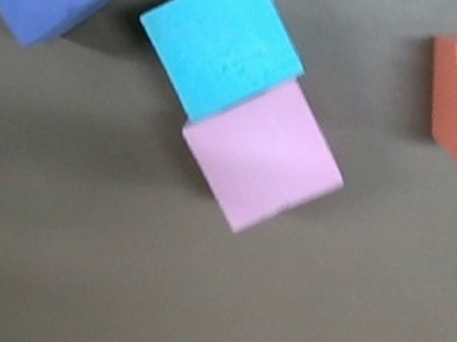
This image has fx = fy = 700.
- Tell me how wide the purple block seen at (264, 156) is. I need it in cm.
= 6.2
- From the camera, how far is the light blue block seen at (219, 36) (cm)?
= 33.8
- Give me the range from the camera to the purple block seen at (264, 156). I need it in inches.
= 13.6
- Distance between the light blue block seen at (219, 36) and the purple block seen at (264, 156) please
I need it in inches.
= 2.5
